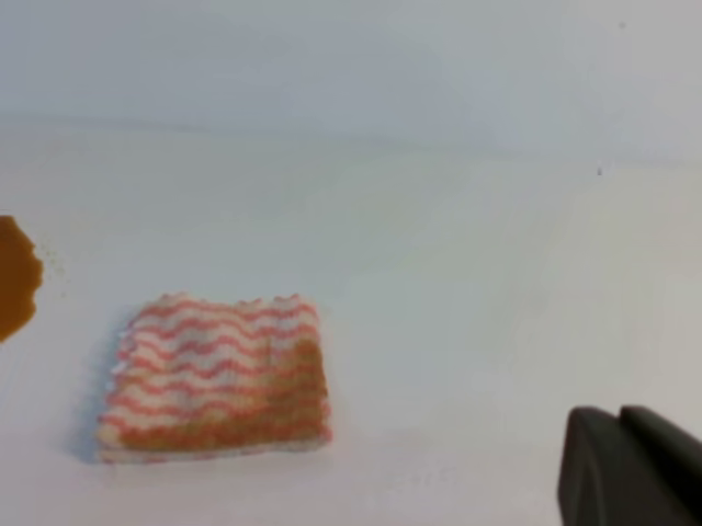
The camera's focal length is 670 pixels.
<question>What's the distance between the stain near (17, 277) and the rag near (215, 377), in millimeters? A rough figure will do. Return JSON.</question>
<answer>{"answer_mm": 160}</answer>
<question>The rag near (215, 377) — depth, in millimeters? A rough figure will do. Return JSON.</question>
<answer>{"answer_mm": 331}</answer>
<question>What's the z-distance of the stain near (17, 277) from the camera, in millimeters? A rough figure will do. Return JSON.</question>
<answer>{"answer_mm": 405}</answer>
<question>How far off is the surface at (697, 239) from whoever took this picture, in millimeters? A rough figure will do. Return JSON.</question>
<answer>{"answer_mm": 515}</answer>
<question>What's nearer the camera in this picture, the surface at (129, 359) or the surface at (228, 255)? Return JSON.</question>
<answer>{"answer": "surface at (129, 359)"}</answer>
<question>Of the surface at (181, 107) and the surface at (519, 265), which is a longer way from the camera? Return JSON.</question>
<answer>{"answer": "surface at (181, 107)"}</answer>
